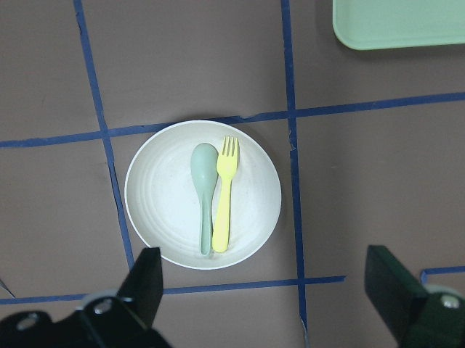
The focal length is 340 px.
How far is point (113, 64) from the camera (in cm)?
41.6
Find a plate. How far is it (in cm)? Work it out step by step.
Position in the image: (160, 196)
Edge pixels: (124, 195), (280, 195)
Size in the image = 280 - 124 = 156 px
True size ~ 19.9 cm
Depth = focal length * true size / size in the image = 340 * 19.9 / 156 = 43.4 cm
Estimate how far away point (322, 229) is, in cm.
46.3
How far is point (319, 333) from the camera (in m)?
0.505
